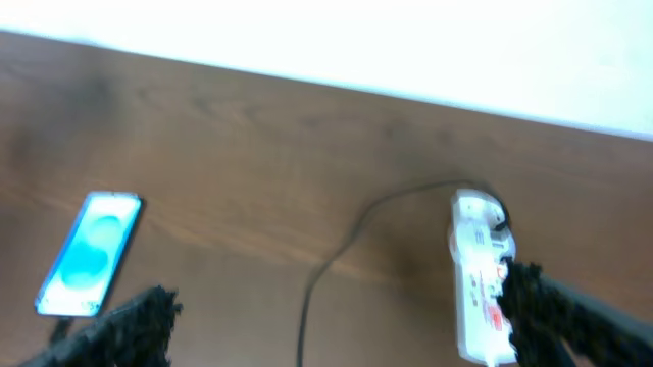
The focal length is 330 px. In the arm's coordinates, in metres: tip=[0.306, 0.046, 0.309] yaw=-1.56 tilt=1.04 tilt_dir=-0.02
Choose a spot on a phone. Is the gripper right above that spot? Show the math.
Phone: at (83, 271)
Going straight down, the gripper lands: below the image
Offset right in the image ~ -0.277 m
Offset up in the image ~ 0.111 m
Image right, in the arm's axes = (cos(yaw), sin(yaw)) = (cos(-1.56), sin(-1.56)) = (0.011, -1.000)
Image up, in the arm's axes = (-sin(yaw), cos(yaw)) = (1.000, 0.011)
Move = offset right * image right + offset up * image up = -0.277 * (0.011, -1.000) + 0.111 * (1.000, 0.011) = (0.108, 0.278) m
New position = tip + move = (0.306, 0.046) + (0.108, 0.278) = (0.414, 0.324) m
Length of the move = sqrt(0.108**2 + 0.278**2) = 0.298 m
Lined up (within 0.02 m)? 0.298 >= 0.02, so no
